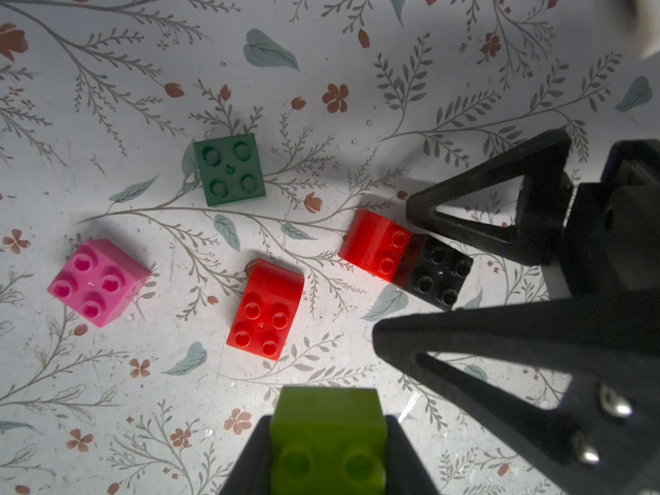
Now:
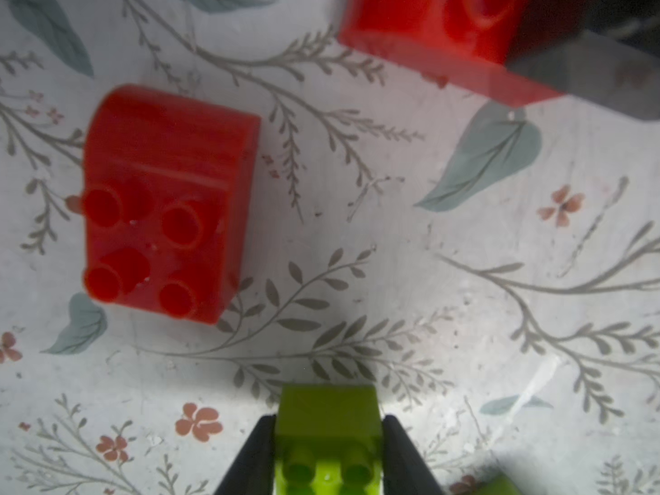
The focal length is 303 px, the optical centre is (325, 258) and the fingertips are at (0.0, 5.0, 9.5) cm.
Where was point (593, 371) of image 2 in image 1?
[433, 402]
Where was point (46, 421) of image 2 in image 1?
[145, 417]
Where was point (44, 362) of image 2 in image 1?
[161, 379]
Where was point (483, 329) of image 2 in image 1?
[386, 377]
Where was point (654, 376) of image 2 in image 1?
[458, 405]
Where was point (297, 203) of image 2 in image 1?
[312, 311]
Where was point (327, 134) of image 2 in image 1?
[329, 286]
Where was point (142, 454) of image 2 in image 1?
[198, 442]
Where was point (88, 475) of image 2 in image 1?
[157, 457]
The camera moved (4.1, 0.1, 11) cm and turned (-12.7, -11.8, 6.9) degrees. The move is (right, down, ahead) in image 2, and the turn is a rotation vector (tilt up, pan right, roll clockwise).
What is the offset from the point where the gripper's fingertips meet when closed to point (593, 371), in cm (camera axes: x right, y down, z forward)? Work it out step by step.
Match in image 1: (433, 402)
Lens distortion: small
Without the rotation = (433, 402) rotated by (12.7, 11.8, -6.9) degrees = (512, 319)
Shift in x = 512 - 593 = -81 px
Pixels from centre = 512 - 325 = 187 px
Depth = (focal length · move right - pixels from centre · move ahead) / shift = (303 · 4.1 - 187 · 11) / (-81) = (1242.3 - 2057) / (-81) = -814.7 / (-81) = 10.1 cm
Right of the camera ≈ 9.0 cm
Down from the camera ≈ 3.6 cm
From the fingertips = (right, down, depth) - fingertips = (9.0, 3.6, 10.1) - (0.0, 5.0, 9.5) = (9.0, -1.4, 0.6) cm
Between the fingers? no
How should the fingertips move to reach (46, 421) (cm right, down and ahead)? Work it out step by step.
Match in image 1: (145, 417)
Lens distortion: small
Without the rotation = (145, 417) rotated by (12.7, 11.8, -6.9) degrees = (245, 343)
Shift in x = 245 - 46 = 199 px
Pixels from centre = 245 - 325 = -80 px
Depth = (focal length · move right - pixels from centre · move ahead) / shift = (303 · 4.1 - (-80) · 11) / 199 = (1242.3 - (-880)) / 199 = 2122.3 / 199 = 10.7 cm
Right of the camera ≈ -9.9 cm
Down from the camera ≈ 5.4 cm
From the fingertips = (right, down, depth) - fingertips = (-9.9, 5.4, 10.7) - (0.0, 5.0, 9.5) = (-9.9, 0.4, 1.2) cm
Between the fingers? no
